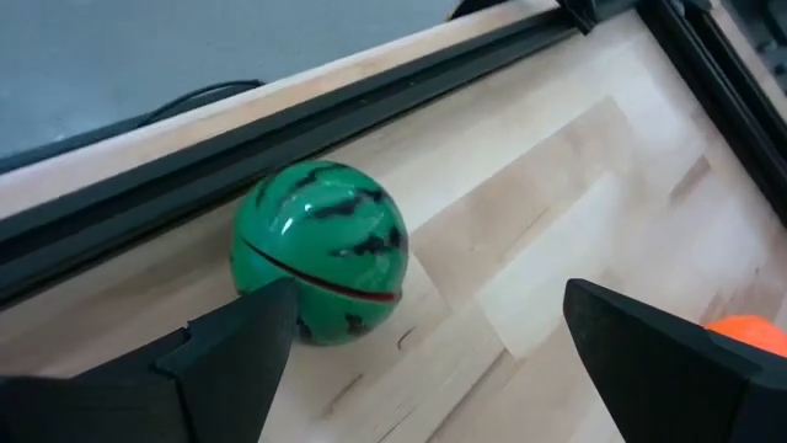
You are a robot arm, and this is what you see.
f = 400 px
The approach depth from the fingertips to the striped dark-green melon at [322, 251] is about 0.9 centimetres.
In the tool frame, the up-or-down offset from the tool line to the striped dark-green melon at [322, 251] is 0.9 centimetres up.
The lateral offset of the striped dark-green melon at [322, 251] from the gripper fingertips is 3.2 centimetres left.
